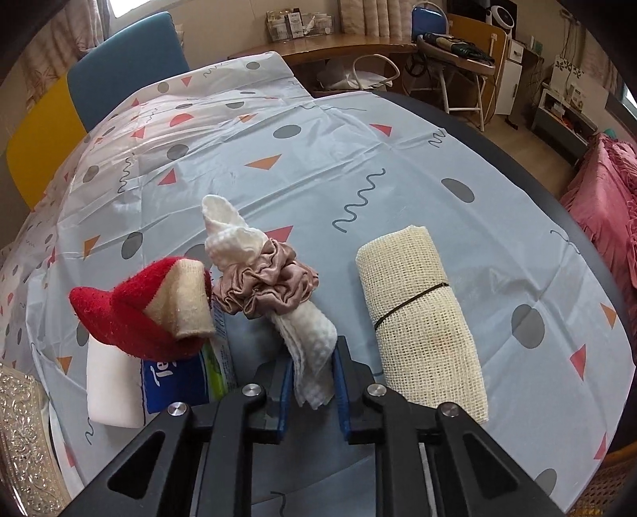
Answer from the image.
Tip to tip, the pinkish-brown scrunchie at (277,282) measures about 0.039 m.
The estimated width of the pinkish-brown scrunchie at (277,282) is 0.024 m.
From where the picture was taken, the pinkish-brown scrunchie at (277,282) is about 0.101 m away.
